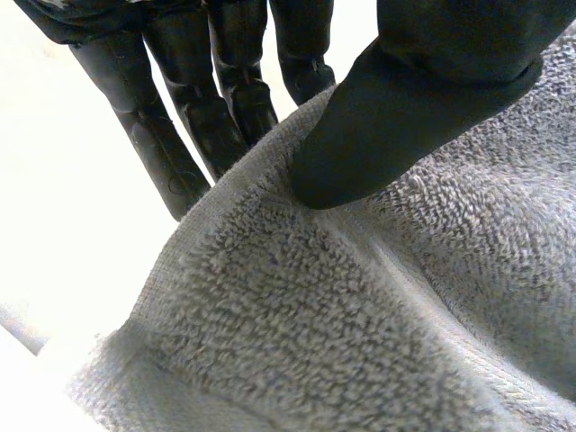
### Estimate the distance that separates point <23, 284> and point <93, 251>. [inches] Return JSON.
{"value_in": 4.6}

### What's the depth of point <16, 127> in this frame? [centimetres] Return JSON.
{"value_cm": 53.1}

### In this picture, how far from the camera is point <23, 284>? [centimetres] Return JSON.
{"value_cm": 59.0}

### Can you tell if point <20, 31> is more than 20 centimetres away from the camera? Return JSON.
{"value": true}

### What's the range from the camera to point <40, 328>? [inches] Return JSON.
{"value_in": 24.4}

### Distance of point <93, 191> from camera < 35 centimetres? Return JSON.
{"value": false}

